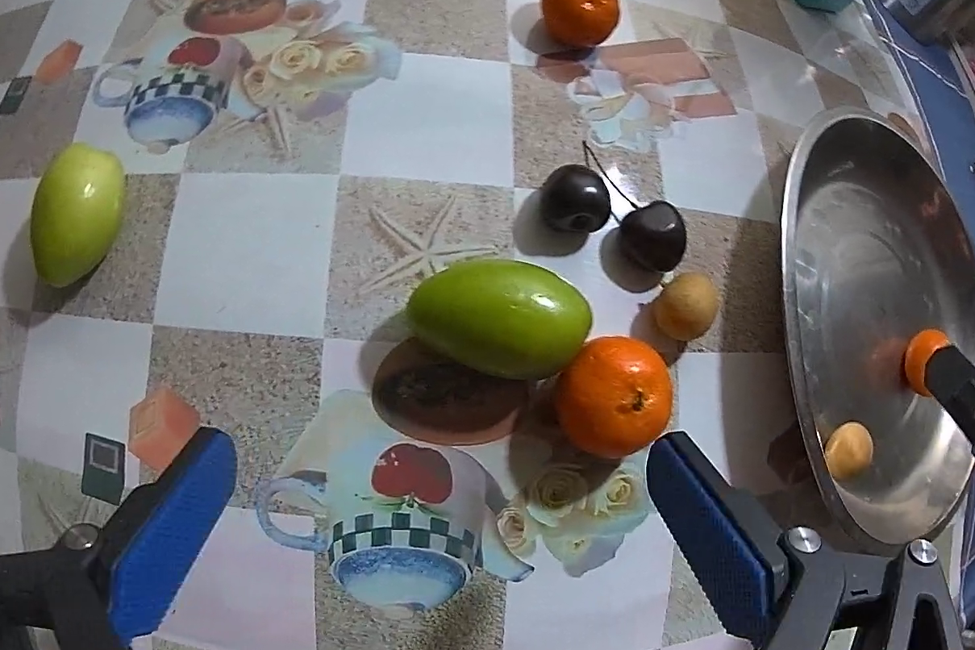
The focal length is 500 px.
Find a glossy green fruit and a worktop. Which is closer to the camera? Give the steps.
Glossy green fruit: at (498, 318), depth ≈ 14.3 cm
Worktop: at (260, 219), depth ≈ 17.6 cm
Compare the depths: 14.3 < 17.6
Answer: glossy green fruit
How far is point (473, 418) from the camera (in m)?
0.166
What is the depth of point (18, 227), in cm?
16.6
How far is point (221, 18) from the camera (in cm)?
19.7
